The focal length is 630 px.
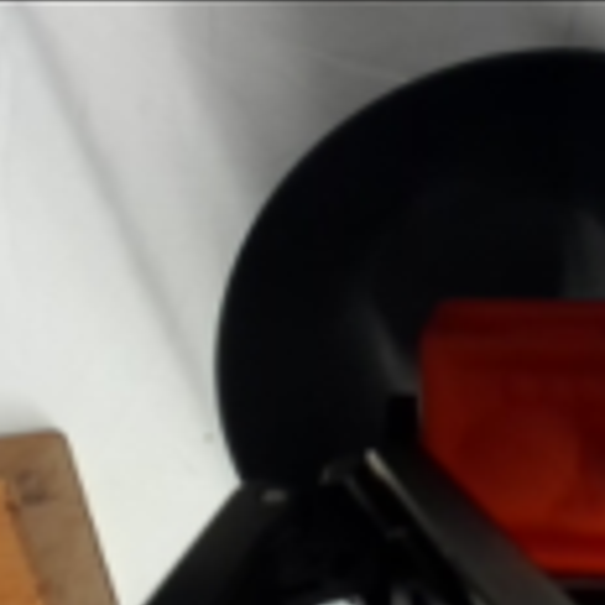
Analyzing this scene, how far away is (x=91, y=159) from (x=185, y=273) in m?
0.049

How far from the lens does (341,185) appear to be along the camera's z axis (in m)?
0.180

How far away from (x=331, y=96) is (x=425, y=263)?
0.063 m

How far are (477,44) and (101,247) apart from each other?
147 millimetres

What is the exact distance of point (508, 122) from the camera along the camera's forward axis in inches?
7.16

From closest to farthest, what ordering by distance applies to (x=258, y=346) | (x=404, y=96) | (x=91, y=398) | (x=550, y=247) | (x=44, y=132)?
(x=404, y=96) → (x=258, y=346) → (x=550, y=247) → (x=44, y=132) → (x=91, y=398)

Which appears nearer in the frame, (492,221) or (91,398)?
(492,221)

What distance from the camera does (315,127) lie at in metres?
0.217

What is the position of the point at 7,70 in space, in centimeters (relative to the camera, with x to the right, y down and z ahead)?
(-9.4, -7.6, 23.1)

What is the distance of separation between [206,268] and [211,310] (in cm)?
1.5

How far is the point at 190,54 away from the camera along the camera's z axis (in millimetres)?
219

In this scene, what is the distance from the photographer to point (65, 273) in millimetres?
245

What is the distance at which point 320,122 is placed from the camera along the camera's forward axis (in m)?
0.216

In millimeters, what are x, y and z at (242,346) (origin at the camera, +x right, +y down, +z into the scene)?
(-16, 12, 180)

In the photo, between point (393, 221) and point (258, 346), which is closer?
point (258, 346)

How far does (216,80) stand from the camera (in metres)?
0.219

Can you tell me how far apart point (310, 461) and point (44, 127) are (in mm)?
143

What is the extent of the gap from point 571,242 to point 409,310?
61 millimetres

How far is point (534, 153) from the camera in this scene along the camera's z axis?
0.196 meters

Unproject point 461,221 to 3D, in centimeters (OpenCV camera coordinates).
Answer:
(5.4, -2.8, 21.2)

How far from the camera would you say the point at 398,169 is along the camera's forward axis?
19.4 centimetres

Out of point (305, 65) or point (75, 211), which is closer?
point (305, 65)

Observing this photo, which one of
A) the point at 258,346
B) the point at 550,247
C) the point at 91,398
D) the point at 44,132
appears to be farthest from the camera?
the point at 91,398
